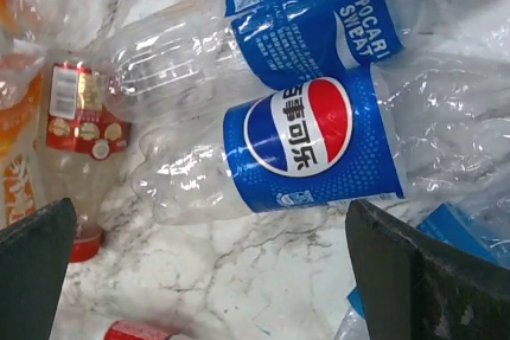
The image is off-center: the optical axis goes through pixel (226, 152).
> In the camera frame (x right, y down, z forward), what are the coordinates of the label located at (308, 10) if the origin is placed at the point where the gripper's fingertips meet? Use cm.
(4.2, -8.1, 5.2)
> camera frame (x right, y down, z forward): where is the bottle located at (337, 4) relative to the fingertip point, in cm?
(5.3, -8.2, 4.7)
